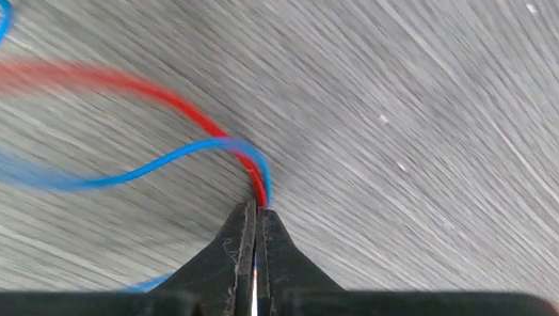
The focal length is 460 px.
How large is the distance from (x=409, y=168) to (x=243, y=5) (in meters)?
0.083

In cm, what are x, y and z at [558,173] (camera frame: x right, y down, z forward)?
(11.3, 0.6, 19.0)

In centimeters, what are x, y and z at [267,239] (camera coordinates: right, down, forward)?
(-0.3, 1.9, 10.9)

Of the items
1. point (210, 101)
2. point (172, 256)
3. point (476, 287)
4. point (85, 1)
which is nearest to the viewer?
point (85, 1)

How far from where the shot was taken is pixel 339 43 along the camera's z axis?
0.444 ft

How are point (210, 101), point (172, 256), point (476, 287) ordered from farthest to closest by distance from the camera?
point (476, 287)
point (172, 256)
point (210, 101)

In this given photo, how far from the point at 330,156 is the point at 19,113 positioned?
0.092 m

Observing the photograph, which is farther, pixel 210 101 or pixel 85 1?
pixel 210 101

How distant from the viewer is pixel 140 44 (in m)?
0.119

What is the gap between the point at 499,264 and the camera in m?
0.208

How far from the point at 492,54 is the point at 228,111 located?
0.089 metres

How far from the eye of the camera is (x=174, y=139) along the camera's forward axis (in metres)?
0.134

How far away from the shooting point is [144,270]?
0.502 ft

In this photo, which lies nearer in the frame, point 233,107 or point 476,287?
point 233,107

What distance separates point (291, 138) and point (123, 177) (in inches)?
2.07

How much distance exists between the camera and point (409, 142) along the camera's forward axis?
16.0 cm

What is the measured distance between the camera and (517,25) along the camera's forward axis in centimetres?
15.1

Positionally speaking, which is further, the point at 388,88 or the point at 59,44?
the point at 388,88

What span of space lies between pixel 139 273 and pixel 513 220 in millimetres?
153

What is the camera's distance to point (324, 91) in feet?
0.463

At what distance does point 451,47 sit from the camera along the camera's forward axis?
147 mm

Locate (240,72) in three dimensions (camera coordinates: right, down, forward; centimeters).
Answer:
(-1.1, -2.4, 13.1)

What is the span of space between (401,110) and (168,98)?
75 millimetres
